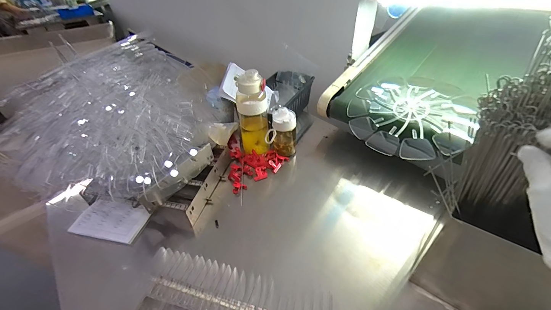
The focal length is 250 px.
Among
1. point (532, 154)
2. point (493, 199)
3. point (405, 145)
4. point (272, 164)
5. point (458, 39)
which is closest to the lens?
point (532, 154)

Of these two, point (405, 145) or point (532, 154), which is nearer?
point (532, 154)

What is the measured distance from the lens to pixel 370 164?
86.0 cm

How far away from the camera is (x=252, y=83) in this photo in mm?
647

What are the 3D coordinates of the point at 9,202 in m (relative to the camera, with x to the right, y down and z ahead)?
(-1.002, 0.177, 0.925)

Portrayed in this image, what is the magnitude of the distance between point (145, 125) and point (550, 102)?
623 mm

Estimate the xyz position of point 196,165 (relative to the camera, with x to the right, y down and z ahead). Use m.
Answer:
(-0.198, 0.025, 0.613)

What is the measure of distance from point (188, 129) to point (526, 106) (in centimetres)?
56.9

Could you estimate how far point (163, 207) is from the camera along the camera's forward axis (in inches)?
22.36

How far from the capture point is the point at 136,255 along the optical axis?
21.77 inches

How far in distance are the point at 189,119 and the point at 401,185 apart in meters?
0.680

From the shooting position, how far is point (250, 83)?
0.647 meters

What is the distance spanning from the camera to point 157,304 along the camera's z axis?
411 mm

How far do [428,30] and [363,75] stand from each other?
28.5 centimetres

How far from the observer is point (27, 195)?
3.152ft

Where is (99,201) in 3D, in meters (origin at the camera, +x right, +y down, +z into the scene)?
(-0.457, 0.121, 0.639)

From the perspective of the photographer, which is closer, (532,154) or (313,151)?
(532,154)

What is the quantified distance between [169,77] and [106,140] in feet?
0.703

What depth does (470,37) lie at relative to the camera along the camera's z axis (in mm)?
790

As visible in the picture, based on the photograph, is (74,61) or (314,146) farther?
(314,146)

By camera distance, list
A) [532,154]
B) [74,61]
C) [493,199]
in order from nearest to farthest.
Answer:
[532,154]
[493,199]
[74,61]

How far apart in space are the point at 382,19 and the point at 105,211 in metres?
1.118

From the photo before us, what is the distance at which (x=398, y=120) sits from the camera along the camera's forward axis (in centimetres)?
65.0
